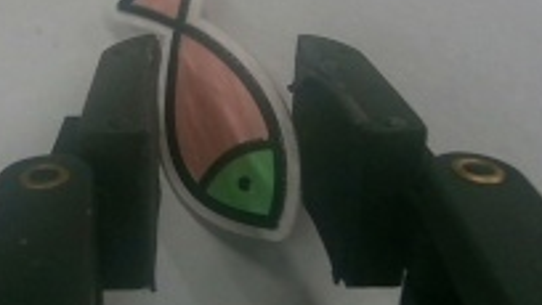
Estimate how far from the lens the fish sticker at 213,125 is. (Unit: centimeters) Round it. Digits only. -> 10
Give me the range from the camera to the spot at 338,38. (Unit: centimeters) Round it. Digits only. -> 13
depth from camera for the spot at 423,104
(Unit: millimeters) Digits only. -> 125
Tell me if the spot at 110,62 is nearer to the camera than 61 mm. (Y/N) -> N
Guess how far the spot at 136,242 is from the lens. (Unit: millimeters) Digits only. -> 77
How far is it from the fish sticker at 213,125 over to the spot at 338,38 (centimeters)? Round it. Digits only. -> 4
